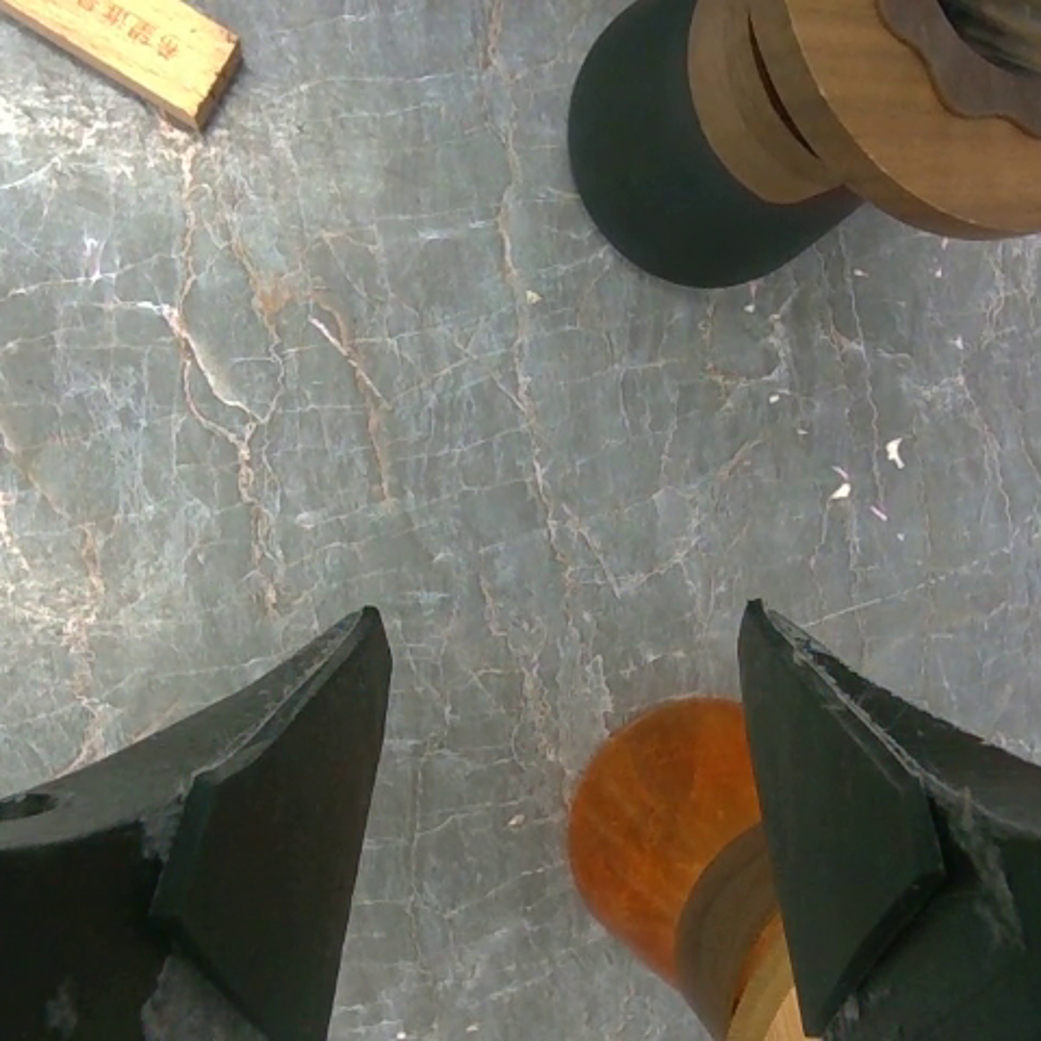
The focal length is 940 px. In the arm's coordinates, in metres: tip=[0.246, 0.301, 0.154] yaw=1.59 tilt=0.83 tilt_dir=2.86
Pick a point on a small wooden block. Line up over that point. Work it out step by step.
Small wooden block: at (146, 42)
Where the gripper would land: (420, 528)
Gap right in the picture ≈ -0.071 m
Gap up in the picture ≈ 0.130 m
Picture right, in the arm's axes = (cos(yaw), sin(yaw)) = (cos(1.59), sin(1.59)) = (-0.019, 1.000)
Picture up, in the arm's axes = (-sin(yaw), cos(yaw)) = (-1.000, -0.019)
Move = gap right * picture right + gap up * picture up = -0.071 * (-0.019, 1.000) + 0.130 * (-1.000, -0.019) = (-0.129, -0.073) m
Goal = tip + move = (0.246, 0.301) + (-0.129, -0.073) = (0.117, 0.228) m
Distance to move = sqrt((-0.129)^2 + (-0.073)^2) = 0.148 m
Already lined up (within 0.02 m)? 0.148 >= 0.02, so no
